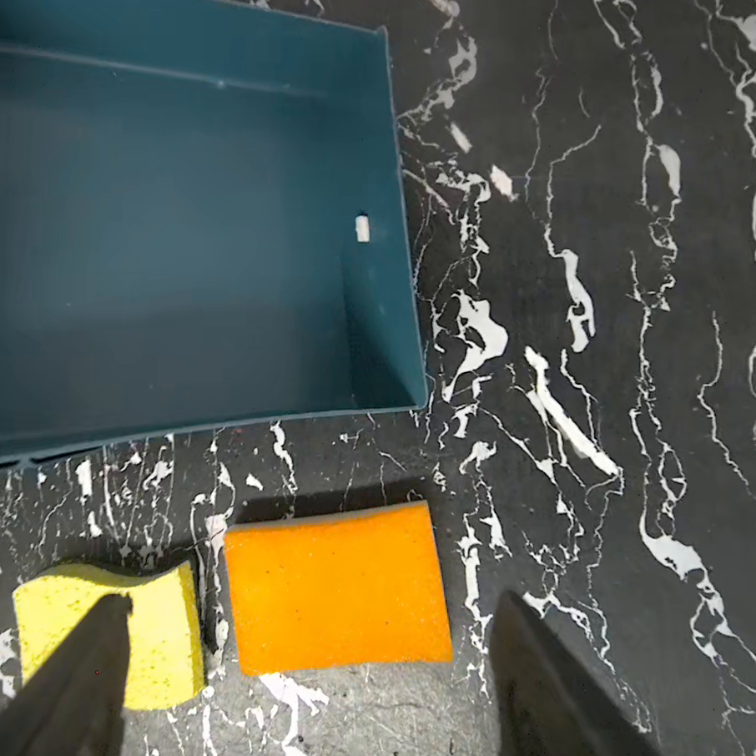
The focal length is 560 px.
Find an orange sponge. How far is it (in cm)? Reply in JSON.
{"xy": [335, 587], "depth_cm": 29.7}
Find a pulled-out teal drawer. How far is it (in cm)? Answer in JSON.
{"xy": [167, 212], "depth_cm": 28.2}
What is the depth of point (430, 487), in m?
0.313
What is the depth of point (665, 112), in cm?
31.0
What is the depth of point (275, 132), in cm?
32.2
